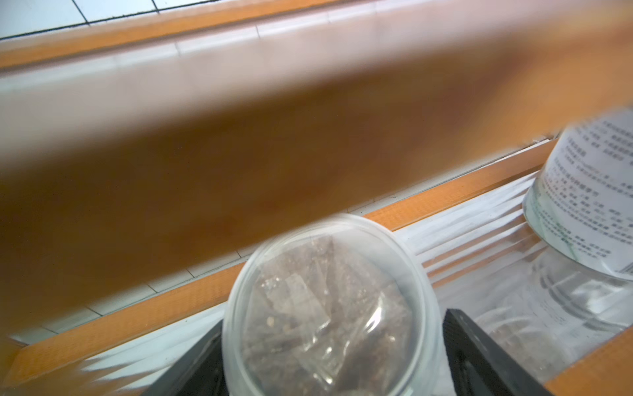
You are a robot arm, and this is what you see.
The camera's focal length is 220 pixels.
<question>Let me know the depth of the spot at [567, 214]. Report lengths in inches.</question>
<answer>approximately 5.5 in</answer>
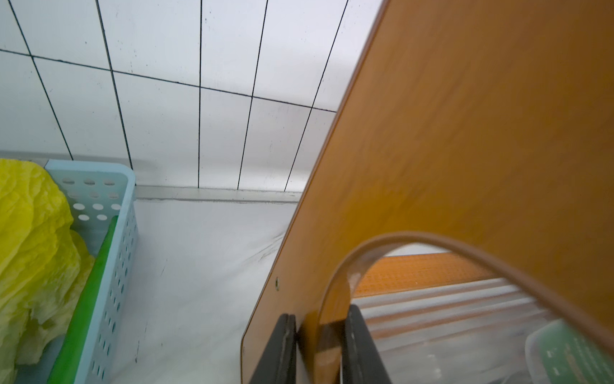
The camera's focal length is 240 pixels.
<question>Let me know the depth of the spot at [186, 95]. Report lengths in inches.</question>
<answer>approximately 10.1 in</answer>
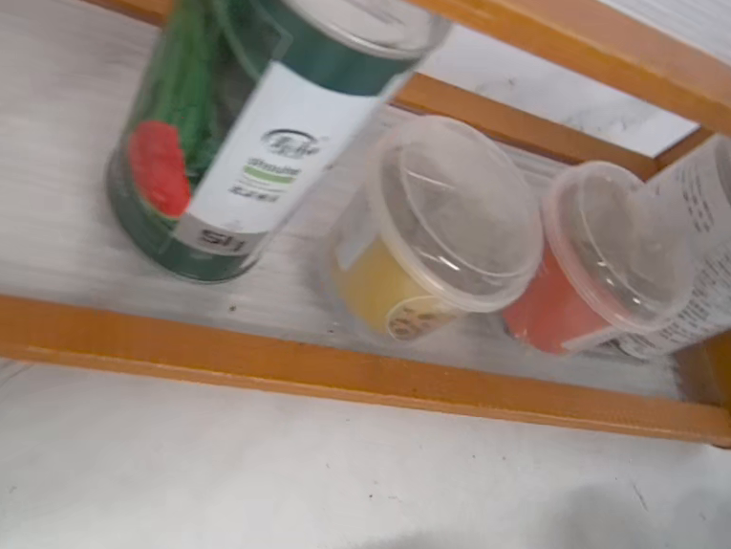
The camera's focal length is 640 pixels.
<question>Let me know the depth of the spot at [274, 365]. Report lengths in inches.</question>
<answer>approximately 10.5 in</answer>
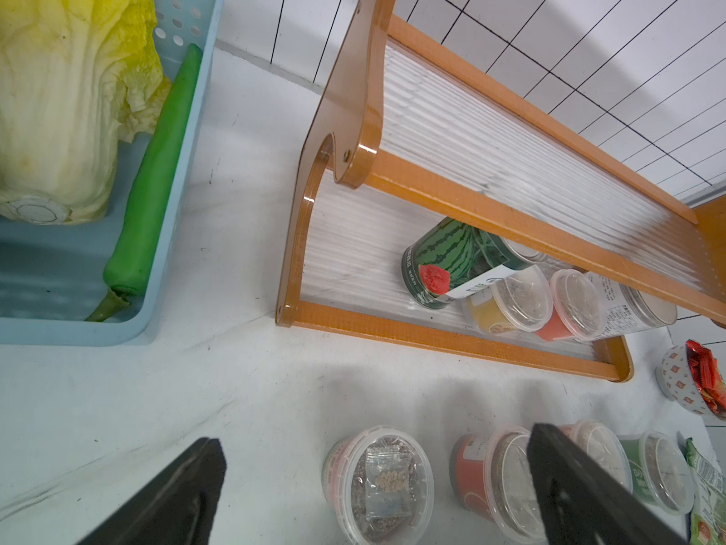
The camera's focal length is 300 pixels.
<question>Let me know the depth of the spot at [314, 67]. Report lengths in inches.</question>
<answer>approximately 15.3 in</answer>
